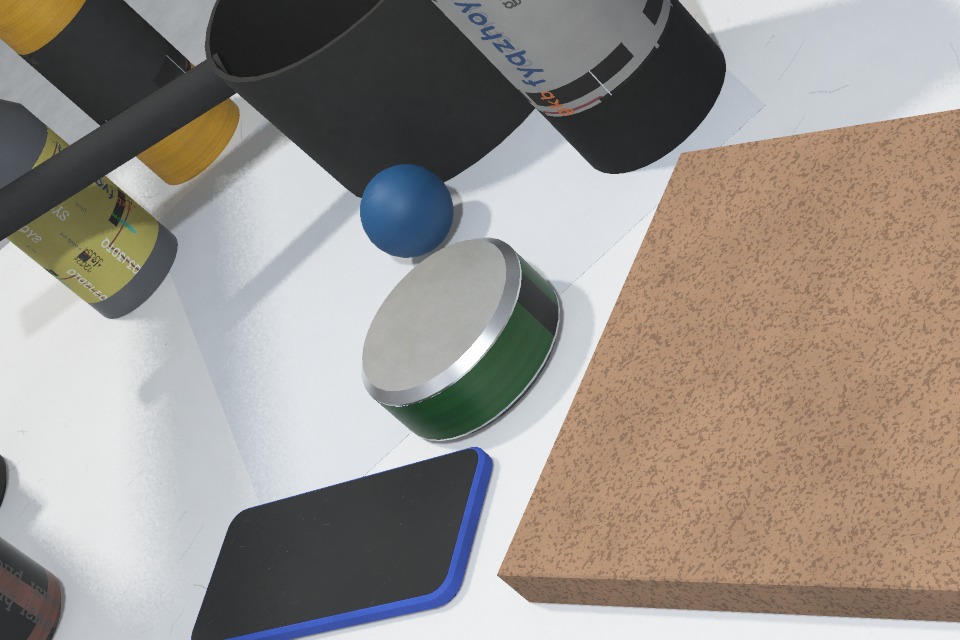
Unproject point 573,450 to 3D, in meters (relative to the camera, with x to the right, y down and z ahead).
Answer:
(0.035, 0.049, 0.797)

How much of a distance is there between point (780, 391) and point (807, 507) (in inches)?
2.21

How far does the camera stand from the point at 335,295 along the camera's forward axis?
1.020 m

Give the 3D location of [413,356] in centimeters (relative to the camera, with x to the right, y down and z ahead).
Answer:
(-2.7, 1.5, 87.9)

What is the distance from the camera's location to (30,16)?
112.5cm

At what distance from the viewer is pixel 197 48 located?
334.3 cm

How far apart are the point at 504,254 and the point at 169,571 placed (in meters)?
0.224

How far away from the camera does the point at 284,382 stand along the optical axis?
39.48 inches

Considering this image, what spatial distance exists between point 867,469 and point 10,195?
510 mm

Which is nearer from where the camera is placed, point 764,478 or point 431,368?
point 764,478

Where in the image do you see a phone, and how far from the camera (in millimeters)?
(347, 552), 874 millimeters

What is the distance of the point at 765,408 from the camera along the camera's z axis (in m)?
0.742

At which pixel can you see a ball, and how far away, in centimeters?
(406, 211), 95.9 centimeters

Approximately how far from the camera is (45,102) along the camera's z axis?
11.885ft

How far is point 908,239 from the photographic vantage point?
0.747 metres

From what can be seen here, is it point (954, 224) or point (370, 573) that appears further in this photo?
point (370, 573)

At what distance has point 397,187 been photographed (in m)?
0.962

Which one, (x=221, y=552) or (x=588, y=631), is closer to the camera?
(x=588, y=631)

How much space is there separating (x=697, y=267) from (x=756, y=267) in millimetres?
30
